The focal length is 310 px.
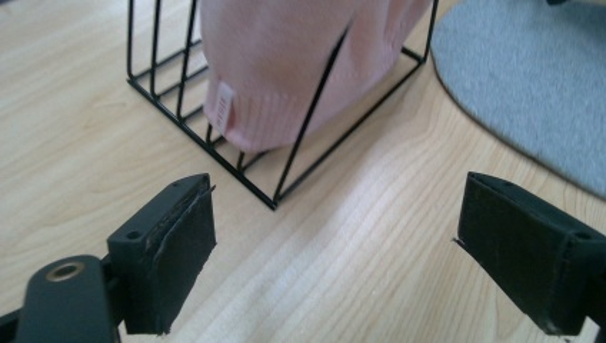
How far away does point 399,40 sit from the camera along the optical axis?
0.731 ft

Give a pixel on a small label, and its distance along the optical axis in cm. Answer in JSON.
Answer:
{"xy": [223, 107], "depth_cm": 16.8}

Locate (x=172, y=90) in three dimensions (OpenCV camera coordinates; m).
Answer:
(-0.102, -0.063, 0.240)

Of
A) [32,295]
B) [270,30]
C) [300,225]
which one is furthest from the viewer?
[300,225]

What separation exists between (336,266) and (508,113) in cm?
18.1

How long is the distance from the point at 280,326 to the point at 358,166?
0.110 m

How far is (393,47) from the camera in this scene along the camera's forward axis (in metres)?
0.224

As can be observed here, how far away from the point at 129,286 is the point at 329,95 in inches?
6.14

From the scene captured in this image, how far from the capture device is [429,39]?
27.5 centimetres

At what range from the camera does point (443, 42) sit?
27.8cm

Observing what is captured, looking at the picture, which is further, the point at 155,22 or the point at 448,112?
the point at 448,112

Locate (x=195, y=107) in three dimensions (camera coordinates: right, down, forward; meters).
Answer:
(-0.081, -0.048, 0.232)

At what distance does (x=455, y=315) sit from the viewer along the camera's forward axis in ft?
0.545

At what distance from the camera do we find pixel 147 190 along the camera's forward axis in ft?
0.642

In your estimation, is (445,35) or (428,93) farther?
(445,35)

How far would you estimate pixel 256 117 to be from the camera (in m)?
0.165

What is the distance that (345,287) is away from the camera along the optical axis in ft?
0.561

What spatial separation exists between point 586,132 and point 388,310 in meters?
0.210
